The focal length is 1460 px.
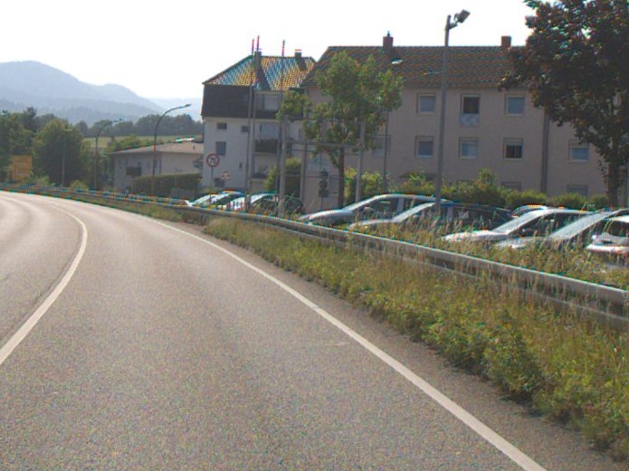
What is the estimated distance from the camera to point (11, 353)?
13363mm

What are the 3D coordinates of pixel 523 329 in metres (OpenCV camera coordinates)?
(1.58, 0.68, 11.27)

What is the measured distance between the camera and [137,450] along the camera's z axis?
862cm

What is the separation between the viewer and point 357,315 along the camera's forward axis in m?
18.2

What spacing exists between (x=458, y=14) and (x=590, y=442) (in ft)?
86.6

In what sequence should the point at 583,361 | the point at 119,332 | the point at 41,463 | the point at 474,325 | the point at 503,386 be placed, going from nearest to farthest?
the point at 41,463
the point at 583,361
the point at 503,386
the point at 474,325
the point at 119,332

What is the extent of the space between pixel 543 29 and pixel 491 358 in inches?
1665

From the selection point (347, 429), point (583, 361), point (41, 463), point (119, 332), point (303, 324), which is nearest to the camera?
point (41, 463)

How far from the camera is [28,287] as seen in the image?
2231 centimetres

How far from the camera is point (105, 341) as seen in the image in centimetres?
1455

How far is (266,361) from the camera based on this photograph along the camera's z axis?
1317 centimetres

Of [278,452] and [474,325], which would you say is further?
[474,325]

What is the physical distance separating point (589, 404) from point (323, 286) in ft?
45.8

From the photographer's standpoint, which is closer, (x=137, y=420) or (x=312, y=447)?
(x=312, y=447)

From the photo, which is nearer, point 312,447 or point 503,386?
point 312,447

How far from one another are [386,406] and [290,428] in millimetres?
1258

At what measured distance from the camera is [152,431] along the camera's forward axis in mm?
9250

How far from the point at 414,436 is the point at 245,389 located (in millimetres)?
2243

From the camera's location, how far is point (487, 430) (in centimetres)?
967

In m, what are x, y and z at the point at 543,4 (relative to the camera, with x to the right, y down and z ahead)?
(7.91, -7.65, 51.17)

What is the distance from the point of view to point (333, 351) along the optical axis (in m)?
14.1

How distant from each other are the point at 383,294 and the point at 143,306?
3.17 meters

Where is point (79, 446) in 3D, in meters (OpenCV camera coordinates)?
(-1.40, 1.19, 8.67)
